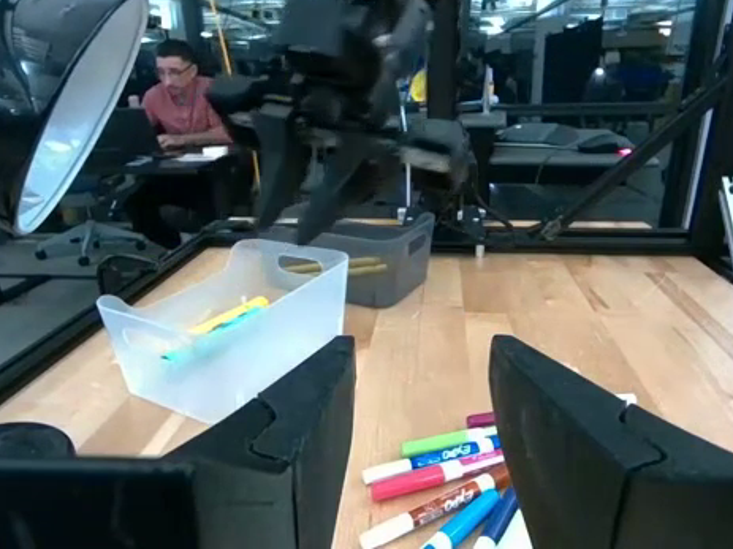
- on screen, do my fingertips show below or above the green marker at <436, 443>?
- The fingertips appear above the green marker at <436, 443> in the camera image.
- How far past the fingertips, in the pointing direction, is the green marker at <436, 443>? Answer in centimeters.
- Around 19.2 cm forward.
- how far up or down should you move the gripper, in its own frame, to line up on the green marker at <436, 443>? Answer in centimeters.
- The gripper should go 17.7 cm down.
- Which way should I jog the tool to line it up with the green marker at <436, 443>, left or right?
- Right, I think.
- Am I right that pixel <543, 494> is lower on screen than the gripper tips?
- Yes.
